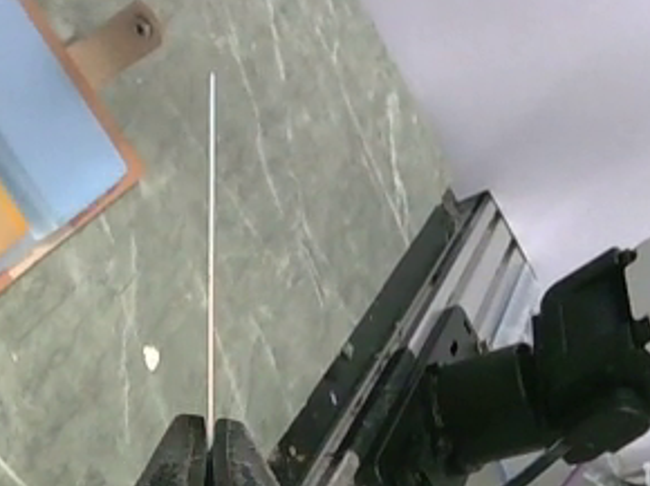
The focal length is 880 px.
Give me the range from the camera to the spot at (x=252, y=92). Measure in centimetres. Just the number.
50.5
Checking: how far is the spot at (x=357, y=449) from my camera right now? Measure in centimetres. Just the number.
45.7
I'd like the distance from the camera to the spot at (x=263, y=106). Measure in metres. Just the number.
0.509
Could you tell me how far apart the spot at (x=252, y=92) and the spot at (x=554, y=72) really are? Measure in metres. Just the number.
0.317
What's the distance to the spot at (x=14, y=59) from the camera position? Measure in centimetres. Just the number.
33.4
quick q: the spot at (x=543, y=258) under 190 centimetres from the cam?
yes
